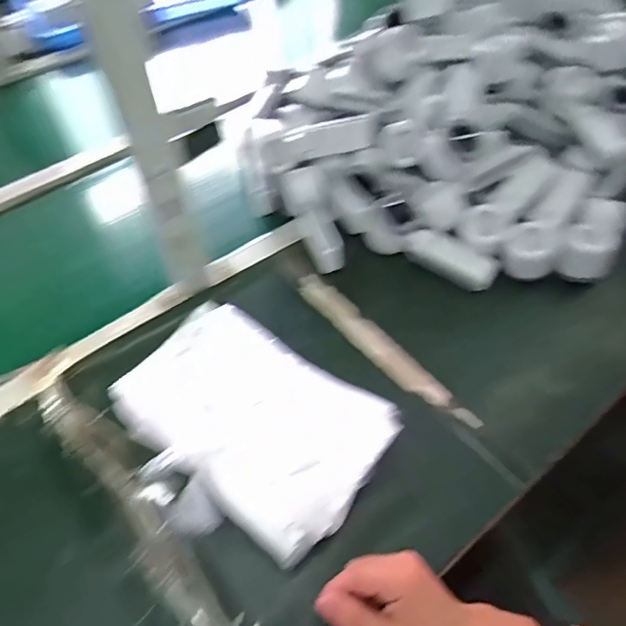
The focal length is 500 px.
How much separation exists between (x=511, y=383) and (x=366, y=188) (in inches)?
12.28

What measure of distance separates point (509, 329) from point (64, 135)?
987 millimetres

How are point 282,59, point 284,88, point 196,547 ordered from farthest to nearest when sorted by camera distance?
1. point 282,59
2. point 284,88
3. point 196,547

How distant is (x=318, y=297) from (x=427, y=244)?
0.524 feet

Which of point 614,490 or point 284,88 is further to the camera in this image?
point 614,490

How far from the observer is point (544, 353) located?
2.027 ft

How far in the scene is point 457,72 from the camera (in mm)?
708

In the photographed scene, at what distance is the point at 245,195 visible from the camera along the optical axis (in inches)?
28.53

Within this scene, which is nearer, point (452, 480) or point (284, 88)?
point (452, 480)

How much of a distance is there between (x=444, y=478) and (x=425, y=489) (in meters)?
0.023

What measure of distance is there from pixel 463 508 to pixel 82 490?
0.385 metres

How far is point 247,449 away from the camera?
0.448 metres

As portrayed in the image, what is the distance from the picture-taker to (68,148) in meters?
1.103

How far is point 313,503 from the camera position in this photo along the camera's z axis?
422mm

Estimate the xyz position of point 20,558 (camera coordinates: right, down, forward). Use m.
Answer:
(-0.266, 0.224, 0.437)

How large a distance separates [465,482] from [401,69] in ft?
1.931

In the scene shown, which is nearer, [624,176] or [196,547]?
[196,547]

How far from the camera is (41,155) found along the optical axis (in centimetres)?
110.0

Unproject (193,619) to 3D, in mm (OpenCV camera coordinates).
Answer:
(-101, 261, 406)

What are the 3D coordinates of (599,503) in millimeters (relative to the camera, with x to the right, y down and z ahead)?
(734, 493, 1261)

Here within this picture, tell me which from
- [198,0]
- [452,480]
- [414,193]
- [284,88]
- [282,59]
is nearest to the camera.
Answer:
[452,480]

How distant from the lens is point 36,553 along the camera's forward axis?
1.457 feet

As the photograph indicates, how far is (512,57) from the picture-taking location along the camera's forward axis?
751mm
